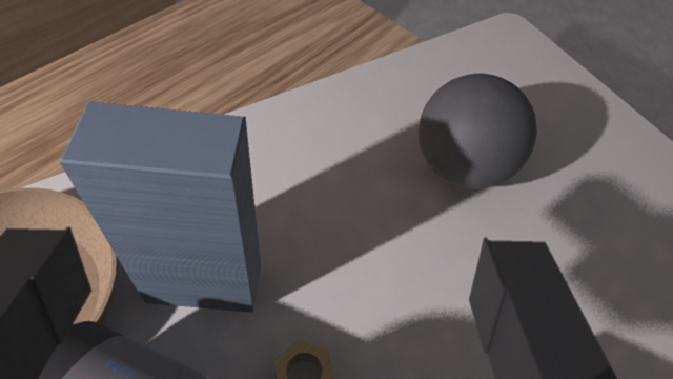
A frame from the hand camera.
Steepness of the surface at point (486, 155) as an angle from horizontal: 64 degrees
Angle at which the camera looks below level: 55 degrees
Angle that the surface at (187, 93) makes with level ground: 0 degrees
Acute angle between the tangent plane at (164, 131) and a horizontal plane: 0 degrees
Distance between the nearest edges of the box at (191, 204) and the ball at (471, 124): 4.3 inches
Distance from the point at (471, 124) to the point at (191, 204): 6.1 inches
